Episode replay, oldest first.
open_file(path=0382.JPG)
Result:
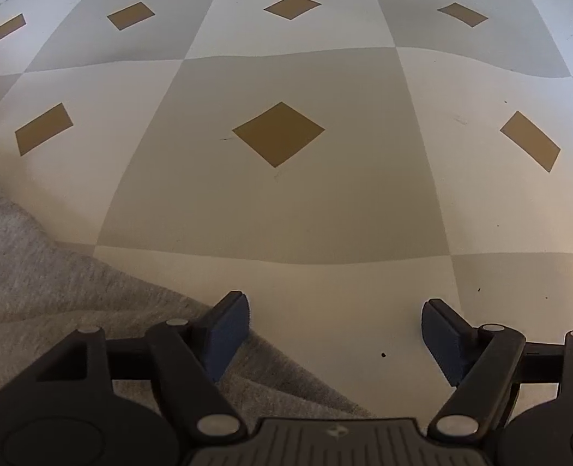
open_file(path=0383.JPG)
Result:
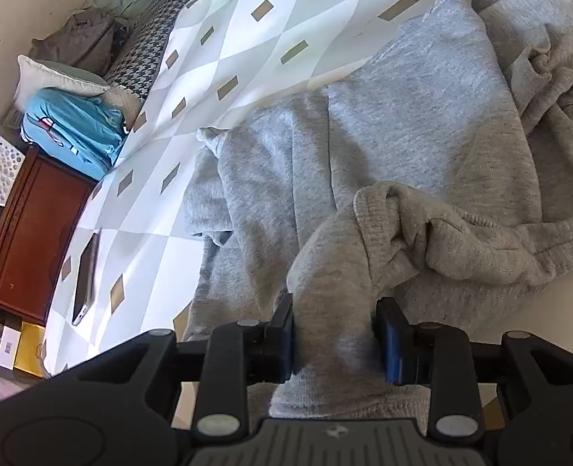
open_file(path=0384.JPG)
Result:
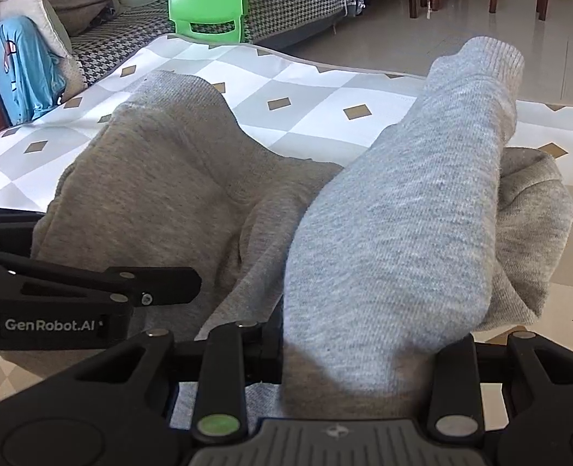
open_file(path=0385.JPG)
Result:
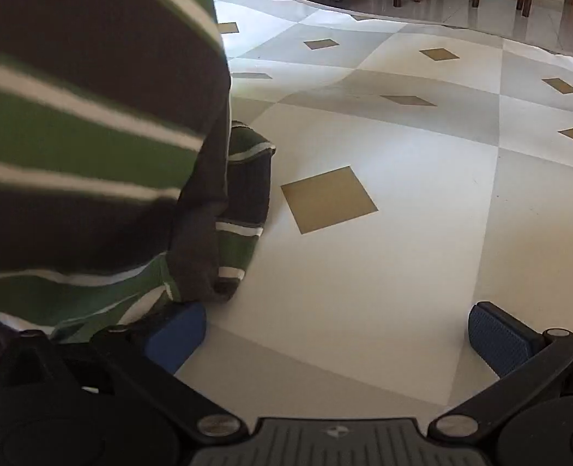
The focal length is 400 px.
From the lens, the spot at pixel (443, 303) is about 0.160 metres away.
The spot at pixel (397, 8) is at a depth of 1.905 metres.
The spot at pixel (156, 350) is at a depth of 0.102 metres.
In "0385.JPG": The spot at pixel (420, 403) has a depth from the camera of 0.128 metres.
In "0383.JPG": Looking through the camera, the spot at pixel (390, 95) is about 0.264 metres away.
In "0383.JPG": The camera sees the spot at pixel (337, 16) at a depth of 0.499 metres.
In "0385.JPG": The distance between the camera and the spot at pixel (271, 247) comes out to 0.194 metres.
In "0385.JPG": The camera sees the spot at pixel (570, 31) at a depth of 1.874 metres.
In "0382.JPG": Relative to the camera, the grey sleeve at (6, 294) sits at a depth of 0.136 metres.
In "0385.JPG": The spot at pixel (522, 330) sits 0.099 metres from the camera.
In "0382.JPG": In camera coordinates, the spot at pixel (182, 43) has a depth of 0.320 metres.
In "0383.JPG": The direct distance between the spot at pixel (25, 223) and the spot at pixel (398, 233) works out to 1.179 metres.
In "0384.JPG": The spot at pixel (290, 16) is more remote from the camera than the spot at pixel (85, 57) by 0.579 metres.
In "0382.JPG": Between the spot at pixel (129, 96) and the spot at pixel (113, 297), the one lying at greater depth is the spot at pixel (129, 96).
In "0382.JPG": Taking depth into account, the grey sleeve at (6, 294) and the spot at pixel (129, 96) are 0.182 metres apart.
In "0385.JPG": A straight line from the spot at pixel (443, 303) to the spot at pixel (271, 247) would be 0.083 metres long.
